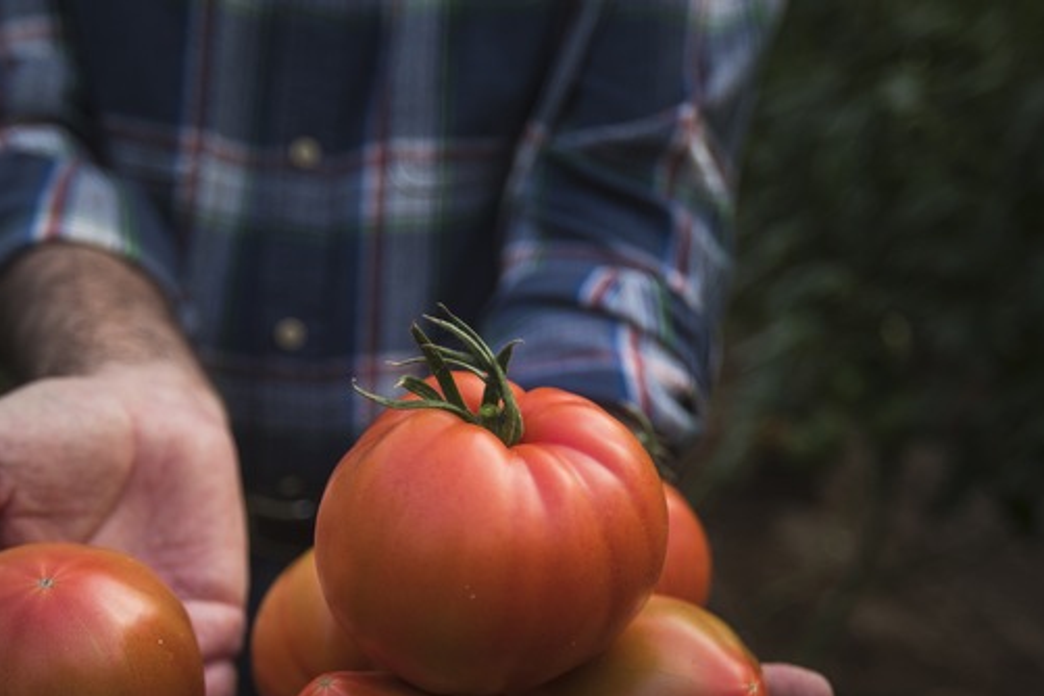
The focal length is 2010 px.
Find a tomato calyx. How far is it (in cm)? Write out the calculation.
Location: (444, 386)
Edge pixels: (401, 361), (519, 411)
Span in the image = sqrt((519 - 401)^2 + (411 - 361)^2) = 128 px
True span ≈ 3.4 cm
Distance = focal length * true span / span in the image = 2010 * 3.4 / 128 = 53.4 cm
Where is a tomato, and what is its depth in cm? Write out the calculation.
Location: (490, 536)
Edge pixels: (324, 582), (661, 494)
Span in the image = sqrt((661 - 324)^2 + (582 - 494)^2) = 348 px
True span ≈ 9.0 cm
Distance = focal length * true span / span in the image = 2010 * 9.0 / 348 = 52.0 cm
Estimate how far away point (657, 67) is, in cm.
72.0
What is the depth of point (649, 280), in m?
0.710
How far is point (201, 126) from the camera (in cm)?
75.3
